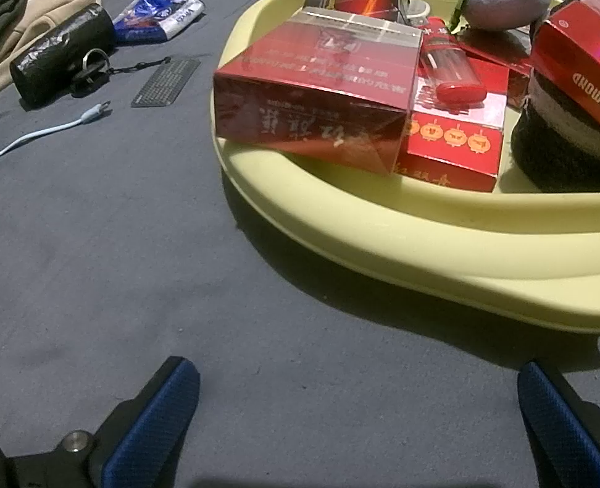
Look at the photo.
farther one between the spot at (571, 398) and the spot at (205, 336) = spot at (205, 336)
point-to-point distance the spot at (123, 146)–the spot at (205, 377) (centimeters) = 12.6
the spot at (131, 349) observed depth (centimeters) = 11.4
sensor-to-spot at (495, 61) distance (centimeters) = 15.9
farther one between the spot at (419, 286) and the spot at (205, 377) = spot at (205, 377)
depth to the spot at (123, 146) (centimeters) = 17.4
